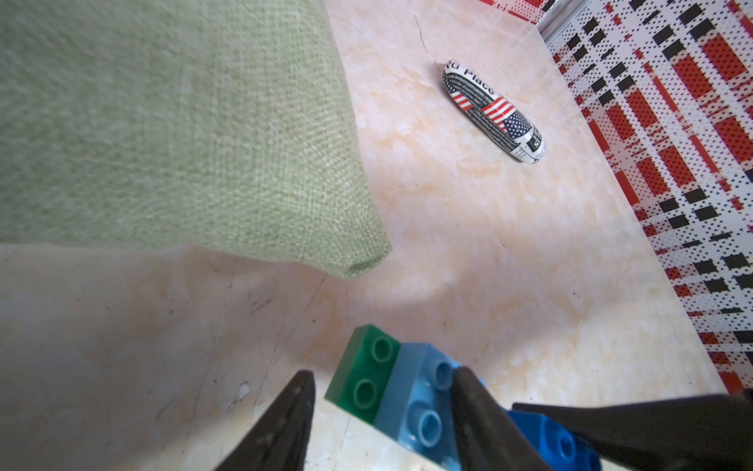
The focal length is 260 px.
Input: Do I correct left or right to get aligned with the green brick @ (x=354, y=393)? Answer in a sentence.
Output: Relative to my fingers, the green brick @ (x=354, y=393) is on my left.
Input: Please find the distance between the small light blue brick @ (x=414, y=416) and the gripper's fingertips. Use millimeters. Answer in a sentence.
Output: The small light blue brick @ (x=414, y=416) sits 15 millimeters from the gripper's fingertips.
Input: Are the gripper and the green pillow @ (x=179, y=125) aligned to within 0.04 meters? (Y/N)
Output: N
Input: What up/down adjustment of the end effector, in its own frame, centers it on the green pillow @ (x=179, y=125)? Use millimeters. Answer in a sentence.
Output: The TCP, moving up or down in the end effector's frame to center on the green pillow @ (x=179, y=125), needs to go 81 millimeters up.
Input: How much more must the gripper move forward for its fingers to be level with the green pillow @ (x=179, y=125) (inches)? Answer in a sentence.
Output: Projected onto the approach axis, the distance from the fingertips to the green pillow @ (x=179, y=125) comes to 0.3 inches.
